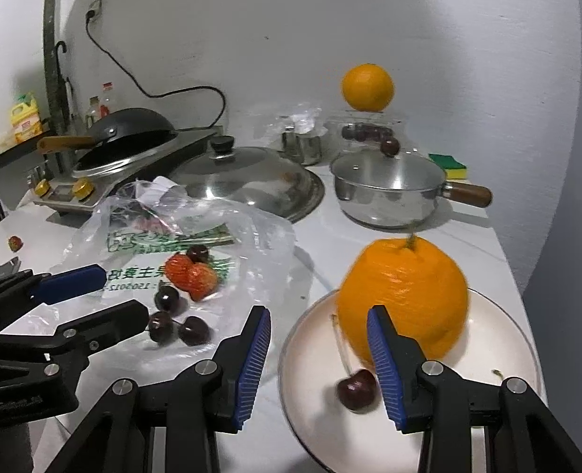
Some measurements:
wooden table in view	No.
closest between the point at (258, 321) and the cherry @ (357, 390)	point at (258, 321)
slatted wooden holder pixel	Can't see any slatted wooden holder.
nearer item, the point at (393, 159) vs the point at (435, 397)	point at (435, 397)
